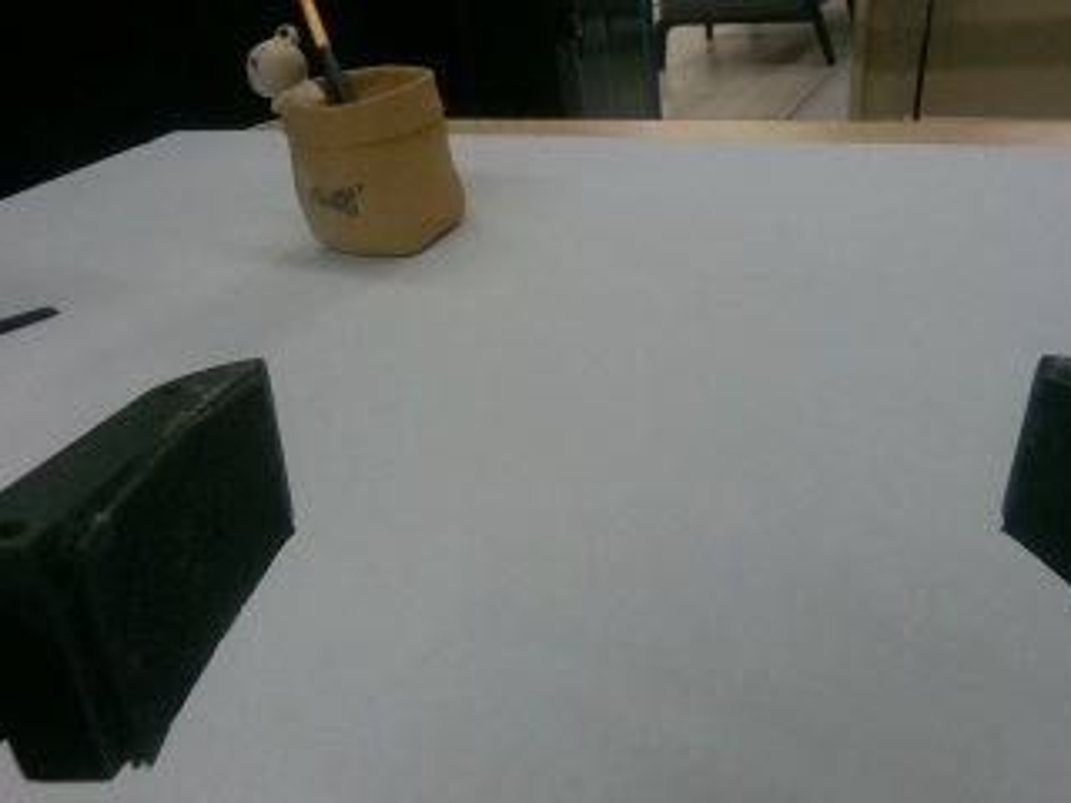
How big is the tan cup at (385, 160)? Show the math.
Physical size ≈ 7.7 cm
Endpoints: (297, 182), (447, 146)
Size in pixels = √((447 − 297)² + (182 − 146)²) = 154 px
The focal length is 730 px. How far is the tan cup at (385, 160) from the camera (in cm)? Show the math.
Distance from the camera = focal length × physical size / size in pixels = 730 × 7.7 / 154 = 36.5 cm
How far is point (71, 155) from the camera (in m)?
1.19
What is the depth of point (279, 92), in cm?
33.9
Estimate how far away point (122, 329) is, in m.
0.35
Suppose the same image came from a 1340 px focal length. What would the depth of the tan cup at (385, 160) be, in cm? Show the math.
Distance from the camera = focal length × physical size / size in pixels = 1340 × 7.7 / 154 = 67.0 cm
